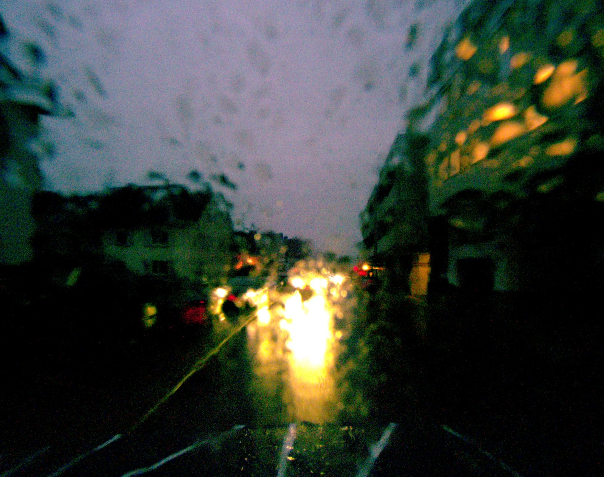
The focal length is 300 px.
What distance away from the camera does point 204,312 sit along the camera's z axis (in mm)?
6384

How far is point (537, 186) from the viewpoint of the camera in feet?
29.3

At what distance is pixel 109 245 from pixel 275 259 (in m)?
26.6

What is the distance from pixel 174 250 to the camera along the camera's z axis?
78.3 ft

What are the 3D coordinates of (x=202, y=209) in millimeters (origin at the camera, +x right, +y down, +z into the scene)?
(-8403, -2311, 24951)

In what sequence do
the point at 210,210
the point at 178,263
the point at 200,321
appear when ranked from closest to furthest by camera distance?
1. the point at 200,321
2. the point at 178,263
3. the point at 210,210

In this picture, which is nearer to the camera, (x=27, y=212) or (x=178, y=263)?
(x=27, y=212)

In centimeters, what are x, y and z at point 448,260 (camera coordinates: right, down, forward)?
(714, 112, 1467)

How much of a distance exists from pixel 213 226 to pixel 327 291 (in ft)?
41.1

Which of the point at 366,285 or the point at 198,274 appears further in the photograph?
the point at 366,285

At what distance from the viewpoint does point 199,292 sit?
255 inches

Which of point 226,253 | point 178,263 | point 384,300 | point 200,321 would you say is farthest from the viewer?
point 226,253

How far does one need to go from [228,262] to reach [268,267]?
17.2m

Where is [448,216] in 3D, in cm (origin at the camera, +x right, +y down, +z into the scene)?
(653, -92, 1372)

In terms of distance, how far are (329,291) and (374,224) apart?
9.47 metres

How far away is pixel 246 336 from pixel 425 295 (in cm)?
1766

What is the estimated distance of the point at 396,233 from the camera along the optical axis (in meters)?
20.0

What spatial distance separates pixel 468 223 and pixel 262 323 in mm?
9328

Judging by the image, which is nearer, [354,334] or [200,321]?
[200,321]

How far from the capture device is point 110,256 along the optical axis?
2464 centimetres

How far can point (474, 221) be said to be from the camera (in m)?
12.2

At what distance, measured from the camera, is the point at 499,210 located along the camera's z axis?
1083 centimetres

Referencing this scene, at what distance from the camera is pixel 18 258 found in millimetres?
9135
